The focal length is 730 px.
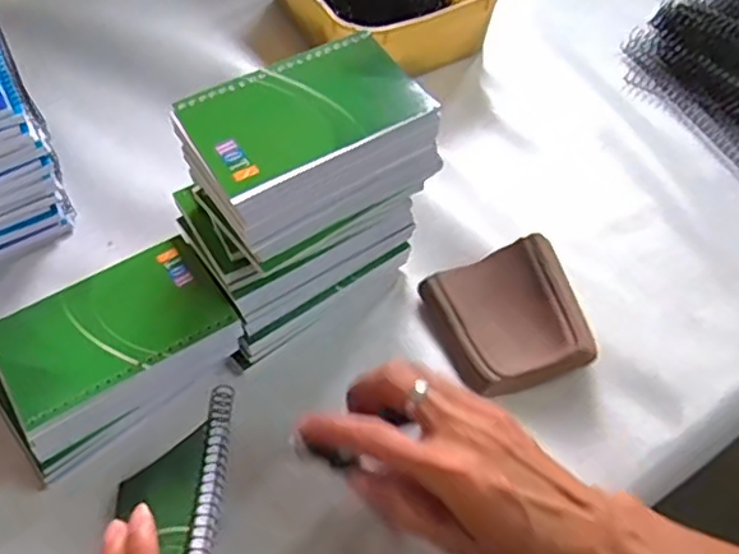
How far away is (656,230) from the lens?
536 mm

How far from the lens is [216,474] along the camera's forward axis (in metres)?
0.36

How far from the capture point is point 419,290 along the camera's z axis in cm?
49.4

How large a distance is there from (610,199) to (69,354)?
391mm

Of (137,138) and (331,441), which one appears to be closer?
(331,441)

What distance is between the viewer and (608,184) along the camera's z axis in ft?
1.85

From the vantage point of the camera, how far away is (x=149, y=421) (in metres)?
0.44

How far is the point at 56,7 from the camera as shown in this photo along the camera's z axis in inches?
25.88

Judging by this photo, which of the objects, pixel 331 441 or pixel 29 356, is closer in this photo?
pixel 331 441

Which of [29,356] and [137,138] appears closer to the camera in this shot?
[29,356]

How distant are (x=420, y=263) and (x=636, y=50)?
30.6 cm

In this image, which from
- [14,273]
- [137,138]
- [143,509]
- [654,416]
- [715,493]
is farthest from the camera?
[715,493]

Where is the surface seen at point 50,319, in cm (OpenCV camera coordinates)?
(-19.1, 2.6, 42.4)

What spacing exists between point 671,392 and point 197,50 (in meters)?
0.46

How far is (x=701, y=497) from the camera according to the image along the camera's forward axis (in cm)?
129.8

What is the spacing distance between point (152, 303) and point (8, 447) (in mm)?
122

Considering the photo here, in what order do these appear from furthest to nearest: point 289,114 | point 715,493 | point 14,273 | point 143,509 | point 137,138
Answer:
1. point 715,493
2. point 137,138
3. point 14,273
4. point 289,114
5. point 143,509

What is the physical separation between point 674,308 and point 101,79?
1.614ft

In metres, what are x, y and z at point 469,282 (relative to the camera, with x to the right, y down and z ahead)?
(0.063, 0.003, 0.479)

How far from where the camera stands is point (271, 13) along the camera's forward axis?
0.69 meters

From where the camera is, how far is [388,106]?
407 millimetres

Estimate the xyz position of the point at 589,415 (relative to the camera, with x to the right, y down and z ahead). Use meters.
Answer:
(0.127, 0.081, 0.445)

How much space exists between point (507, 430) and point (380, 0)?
39.9 cm
